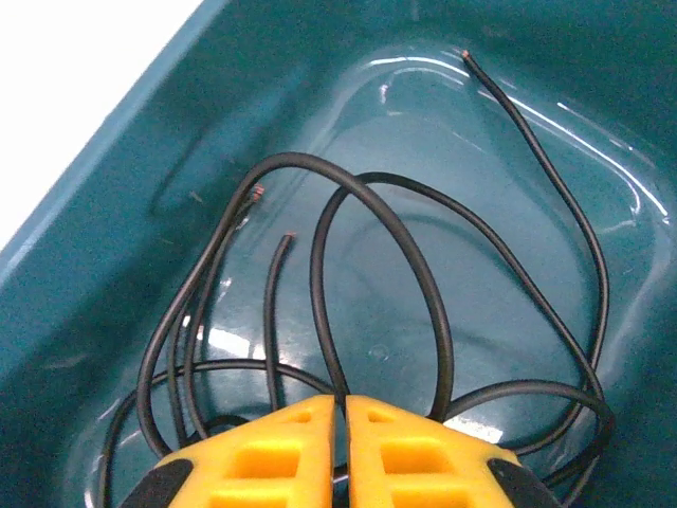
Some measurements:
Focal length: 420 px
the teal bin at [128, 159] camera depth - 9.5 centimeters
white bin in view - false
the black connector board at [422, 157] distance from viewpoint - no black connector board visible
